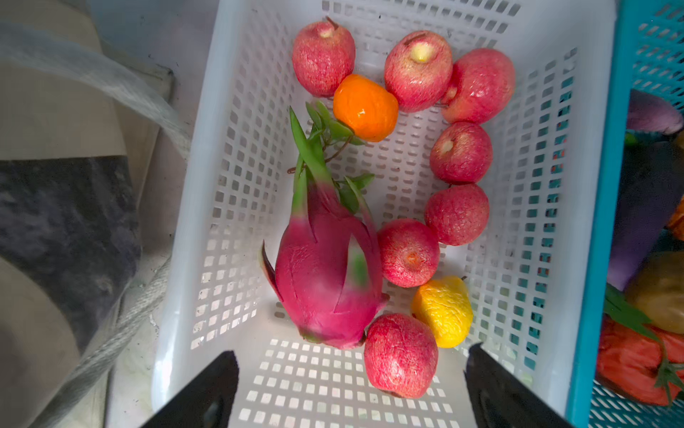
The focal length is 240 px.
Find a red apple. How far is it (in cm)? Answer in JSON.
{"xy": [419, 60], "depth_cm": 20.8}
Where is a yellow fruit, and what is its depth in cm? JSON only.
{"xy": [440, 305], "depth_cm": 20.7}
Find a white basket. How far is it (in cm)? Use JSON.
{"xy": [305, 385], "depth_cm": 19.5}
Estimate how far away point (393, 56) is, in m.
0.212
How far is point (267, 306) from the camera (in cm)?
24.5
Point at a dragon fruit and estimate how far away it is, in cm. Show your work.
Position in the image: (326, 277)
Endpoints: (291, 108), (338, 347)
Size in the image = √((338 − 291)² + (347 − 108)²) = 244 px
Actual size ≈ 17.8 cm
Distance from the camera = focal length × actual size ÷ size in the image = 240 × 17.8 ÷ 244 = 17.5 cm
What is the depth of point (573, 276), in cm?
16.3
